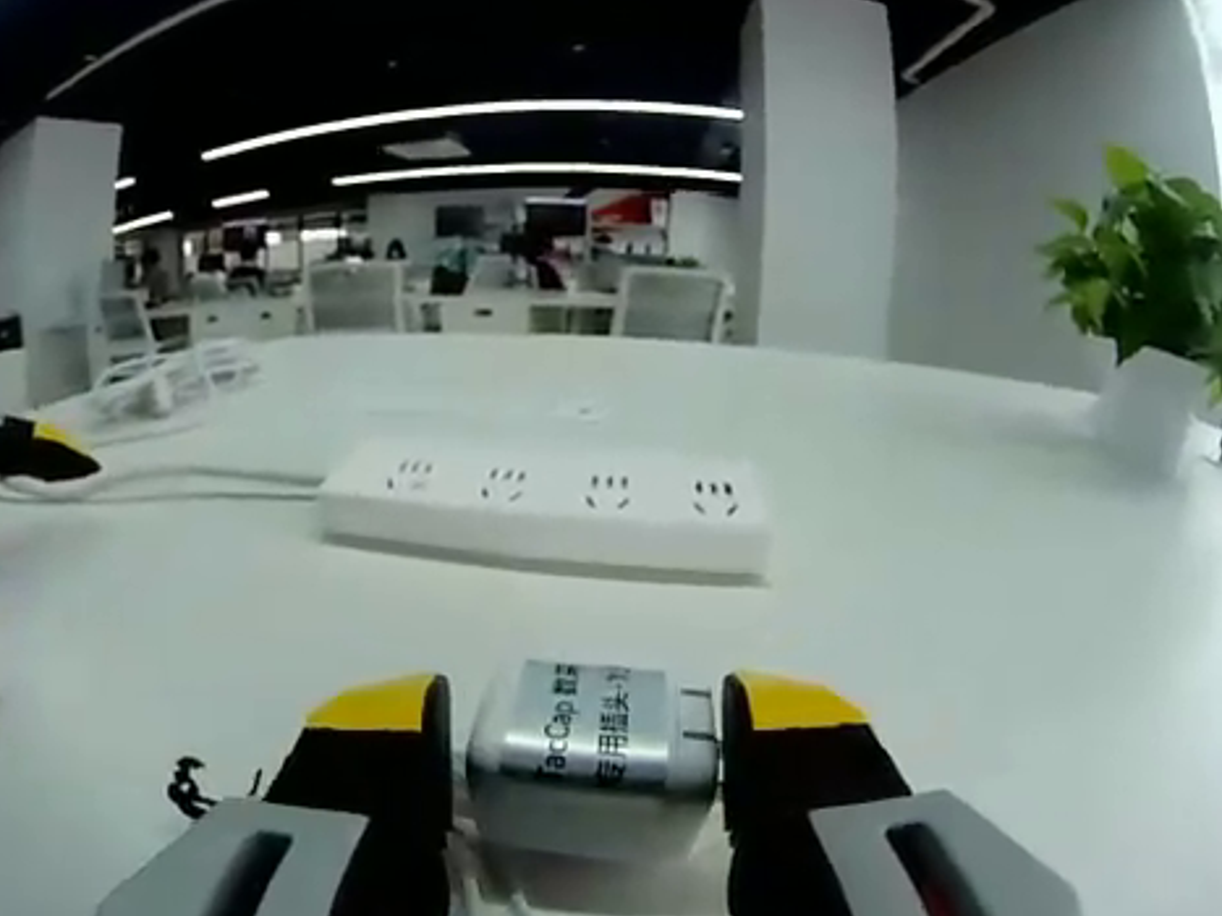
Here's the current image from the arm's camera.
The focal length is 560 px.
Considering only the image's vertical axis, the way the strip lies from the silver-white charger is up.
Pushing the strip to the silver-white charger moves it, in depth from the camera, closer
